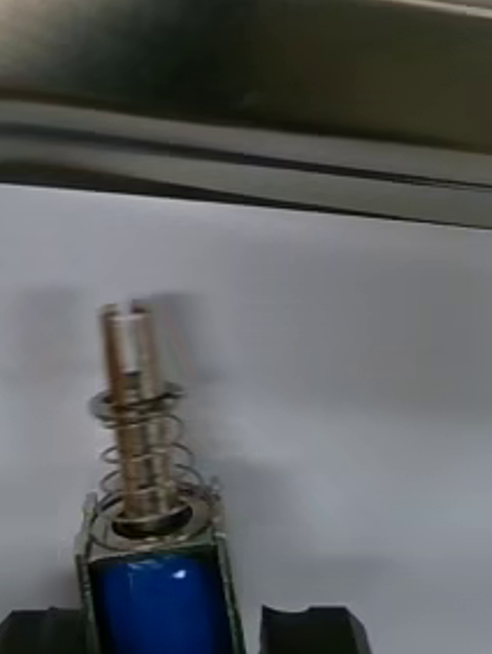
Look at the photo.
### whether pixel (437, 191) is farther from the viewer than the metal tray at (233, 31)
yes

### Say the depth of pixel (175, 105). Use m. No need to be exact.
It's about 0.07 m away.

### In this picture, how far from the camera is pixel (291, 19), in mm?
It's roughly 66 mm from the lens.

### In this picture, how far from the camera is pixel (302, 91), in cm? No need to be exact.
Its depth is about 7 cm.

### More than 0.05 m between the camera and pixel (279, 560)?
yes

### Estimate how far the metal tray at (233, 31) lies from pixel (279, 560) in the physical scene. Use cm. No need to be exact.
Straight line: 7 cm.

